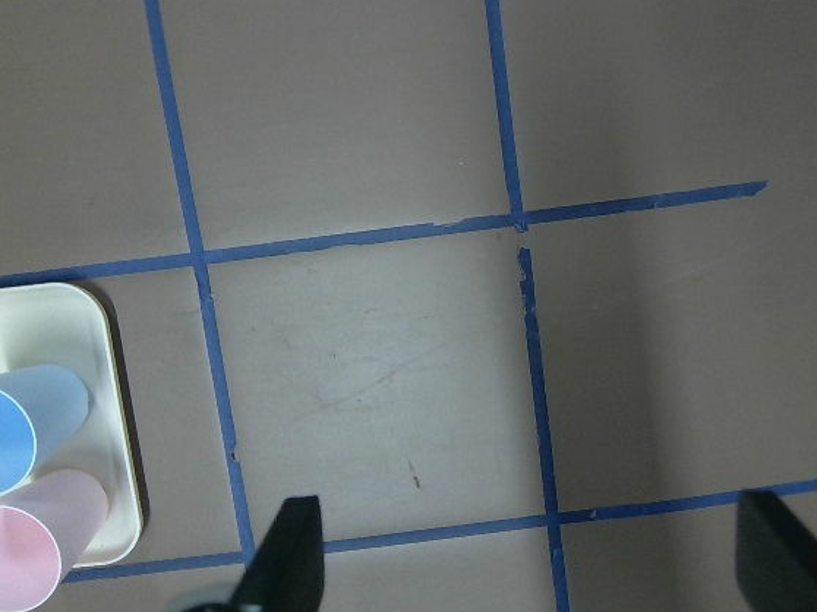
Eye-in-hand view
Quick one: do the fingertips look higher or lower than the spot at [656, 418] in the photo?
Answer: Lower
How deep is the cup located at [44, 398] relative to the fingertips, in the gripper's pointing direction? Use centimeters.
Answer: About 30.0 cm
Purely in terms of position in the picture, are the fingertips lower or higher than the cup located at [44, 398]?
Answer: Lower
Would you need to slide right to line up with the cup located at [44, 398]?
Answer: No
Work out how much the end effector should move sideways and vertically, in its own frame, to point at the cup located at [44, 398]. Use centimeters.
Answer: 31.1 cm left, 7.1 cm down
